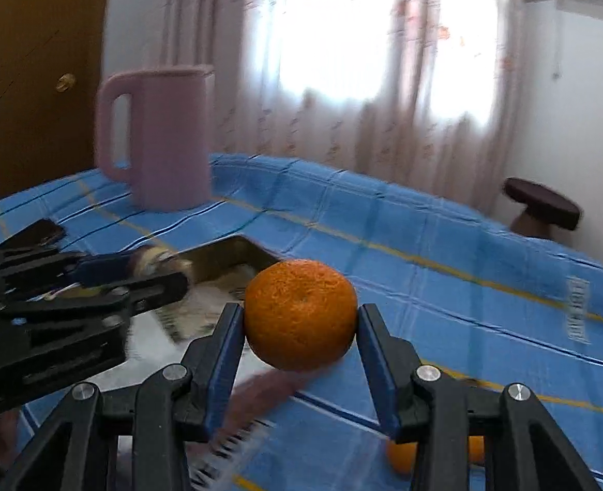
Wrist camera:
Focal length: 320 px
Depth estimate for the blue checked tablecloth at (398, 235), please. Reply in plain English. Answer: I'd estimate 402 millimetres.
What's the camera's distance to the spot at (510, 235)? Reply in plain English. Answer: It's roughly 355 millimetres from the lens.
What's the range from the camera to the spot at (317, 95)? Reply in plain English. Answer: 1192 millimetres from the camera.
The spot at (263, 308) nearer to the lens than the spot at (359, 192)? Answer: yes
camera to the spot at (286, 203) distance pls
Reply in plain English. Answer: Roughly 465 millimetres from the viewpoint.
